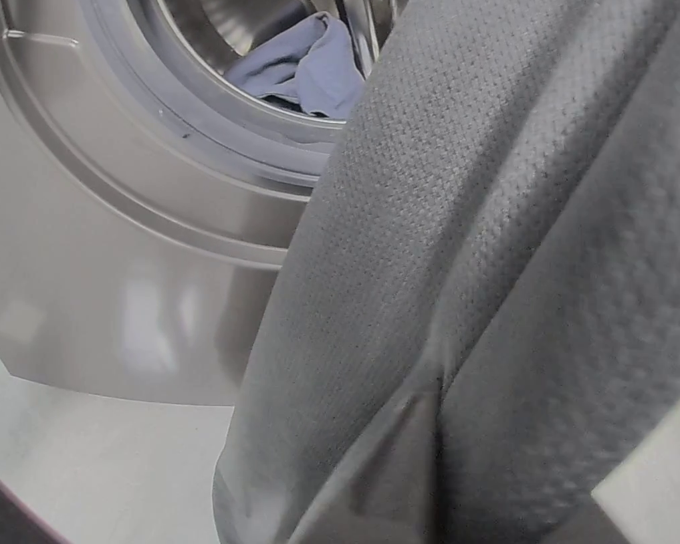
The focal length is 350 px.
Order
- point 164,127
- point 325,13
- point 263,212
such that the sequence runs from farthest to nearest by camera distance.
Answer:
point 325,13 → point 263,212 → point 164,127

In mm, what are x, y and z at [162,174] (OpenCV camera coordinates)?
(-113, -56, 212)

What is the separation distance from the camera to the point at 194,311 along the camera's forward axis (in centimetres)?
28.4

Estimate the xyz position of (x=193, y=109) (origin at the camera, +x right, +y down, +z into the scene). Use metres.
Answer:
(-0.087, -0.086, 0.185)

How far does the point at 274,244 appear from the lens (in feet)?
0.857

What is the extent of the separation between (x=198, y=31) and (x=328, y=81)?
23.1 centimetres

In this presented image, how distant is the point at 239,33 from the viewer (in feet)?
1.289

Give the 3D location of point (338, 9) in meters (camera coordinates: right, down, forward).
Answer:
(-0.022, -0.317, 0.359)

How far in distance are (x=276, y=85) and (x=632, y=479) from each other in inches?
28.41

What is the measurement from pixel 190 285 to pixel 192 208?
61 mm

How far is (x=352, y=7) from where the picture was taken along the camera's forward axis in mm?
363

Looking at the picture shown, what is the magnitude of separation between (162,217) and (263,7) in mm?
319

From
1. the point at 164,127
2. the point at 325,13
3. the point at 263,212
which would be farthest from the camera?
the point at 325,13

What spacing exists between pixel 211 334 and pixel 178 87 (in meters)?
0.199

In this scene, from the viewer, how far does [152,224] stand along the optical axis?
8.93 inches

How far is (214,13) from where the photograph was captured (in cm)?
37.1

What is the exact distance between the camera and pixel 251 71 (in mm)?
338

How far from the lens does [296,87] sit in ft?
0.956

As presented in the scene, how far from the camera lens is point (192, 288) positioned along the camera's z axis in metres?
0.267

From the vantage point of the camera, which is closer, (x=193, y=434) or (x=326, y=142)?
(x=326, y=142)

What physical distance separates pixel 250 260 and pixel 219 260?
2.1cm
